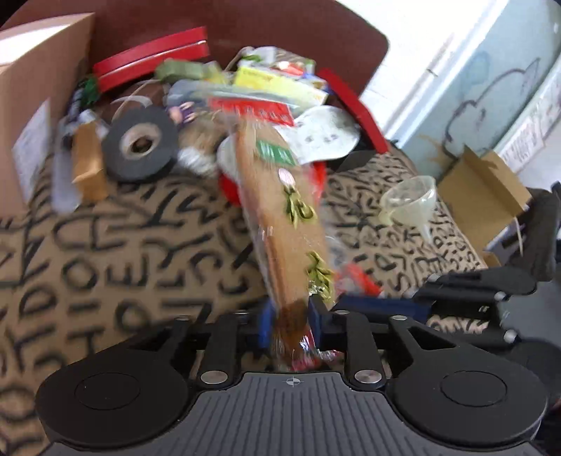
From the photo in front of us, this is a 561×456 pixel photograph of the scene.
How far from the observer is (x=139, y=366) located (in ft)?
0.188

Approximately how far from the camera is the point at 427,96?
0.602 meters

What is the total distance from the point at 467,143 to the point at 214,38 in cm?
112.2

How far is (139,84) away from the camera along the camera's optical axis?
22.9cm

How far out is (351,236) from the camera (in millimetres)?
292

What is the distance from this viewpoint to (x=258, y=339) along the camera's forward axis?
0.090 metres

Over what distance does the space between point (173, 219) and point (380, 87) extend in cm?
60.7

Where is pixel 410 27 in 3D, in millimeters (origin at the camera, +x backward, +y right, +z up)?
(-418, 283, 496)

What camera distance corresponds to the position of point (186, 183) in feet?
0.759

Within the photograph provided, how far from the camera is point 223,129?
249 mm

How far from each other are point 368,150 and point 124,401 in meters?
0.401

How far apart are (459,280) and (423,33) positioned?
25.56 inches

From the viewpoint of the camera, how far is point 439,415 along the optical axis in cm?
4.0

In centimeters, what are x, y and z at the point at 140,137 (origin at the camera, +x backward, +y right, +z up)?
(-20.1, -14.0, 9.3)

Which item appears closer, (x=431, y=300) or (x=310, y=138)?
(x=431, y=300)

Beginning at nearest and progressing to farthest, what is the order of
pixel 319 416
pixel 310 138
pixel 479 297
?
pixel 319 416 < pixel 479 297 < pixel 310 138

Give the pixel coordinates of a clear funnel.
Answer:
[410, 200]

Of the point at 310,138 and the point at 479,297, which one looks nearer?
the point at 479,297
